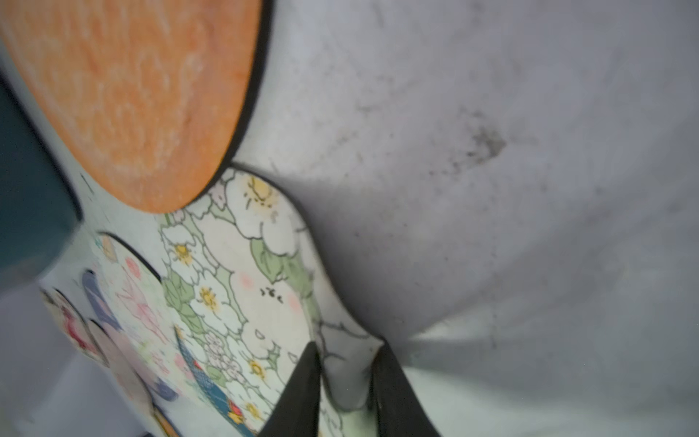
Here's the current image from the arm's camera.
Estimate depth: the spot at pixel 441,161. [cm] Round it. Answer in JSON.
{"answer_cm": 6}
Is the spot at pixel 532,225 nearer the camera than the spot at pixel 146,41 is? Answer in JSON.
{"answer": true}
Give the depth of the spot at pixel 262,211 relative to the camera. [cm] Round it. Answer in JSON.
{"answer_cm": 8}
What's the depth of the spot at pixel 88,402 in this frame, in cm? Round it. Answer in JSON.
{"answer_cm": 59}
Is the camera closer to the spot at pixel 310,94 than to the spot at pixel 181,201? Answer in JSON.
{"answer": true}
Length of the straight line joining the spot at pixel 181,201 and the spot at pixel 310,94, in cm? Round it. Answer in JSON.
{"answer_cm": 8}
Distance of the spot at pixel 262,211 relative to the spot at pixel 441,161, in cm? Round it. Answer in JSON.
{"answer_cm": 6}
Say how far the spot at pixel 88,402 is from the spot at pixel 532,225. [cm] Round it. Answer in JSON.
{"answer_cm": 96}
